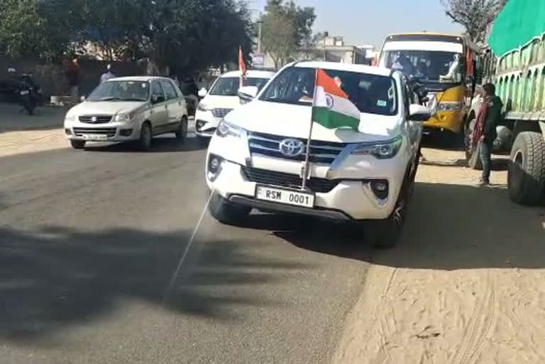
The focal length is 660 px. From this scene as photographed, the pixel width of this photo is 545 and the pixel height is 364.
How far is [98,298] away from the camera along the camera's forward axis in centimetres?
474

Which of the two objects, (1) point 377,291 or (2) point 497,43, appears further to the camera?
(2) point 497,43

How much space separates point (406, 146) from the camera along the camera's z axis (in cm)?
661

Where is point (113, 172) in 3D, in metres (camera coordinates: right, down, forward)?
(-2.54, -0.15, 10.52)

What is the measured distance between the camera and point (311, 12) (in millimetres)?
73625

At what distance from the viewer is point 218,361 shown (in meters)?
3.89

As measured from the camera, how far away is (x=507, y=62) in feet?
37.8

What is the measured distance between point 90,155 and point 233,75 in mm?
4674

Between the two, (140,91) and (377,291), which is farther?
(140,91)

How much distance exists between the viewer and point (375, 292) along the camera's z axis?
526 cm

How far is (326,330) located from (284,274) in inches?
47.0

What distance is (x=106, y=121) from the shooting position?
13.1 m

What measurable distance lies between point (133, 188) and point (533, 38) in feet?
19.2

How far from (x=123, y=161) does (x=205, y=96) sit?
363 cm

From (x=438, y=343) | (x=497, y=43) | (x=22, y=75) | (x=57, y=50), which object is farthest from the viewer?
(x=57, y=50)

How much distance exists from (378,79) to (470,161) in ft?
18.0

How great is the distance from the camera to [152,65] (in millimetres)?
32219

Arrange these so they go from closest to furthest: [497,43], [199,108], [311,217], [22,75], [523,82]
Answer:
[311,217]
[523,82]
[497,43]
[199,108]
[22,75]

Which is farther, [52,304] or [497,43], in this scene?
[497,43]

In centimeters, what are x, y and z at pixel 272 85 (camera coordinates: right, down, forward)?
(0, -113, 775)

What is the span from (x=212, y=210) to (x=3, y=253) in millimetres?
2193

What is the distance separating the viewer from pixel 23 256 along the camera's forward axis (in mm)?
5629

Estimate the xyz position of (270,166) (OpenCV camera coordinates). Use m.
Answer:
(-0.02, -0.14, 6.03)
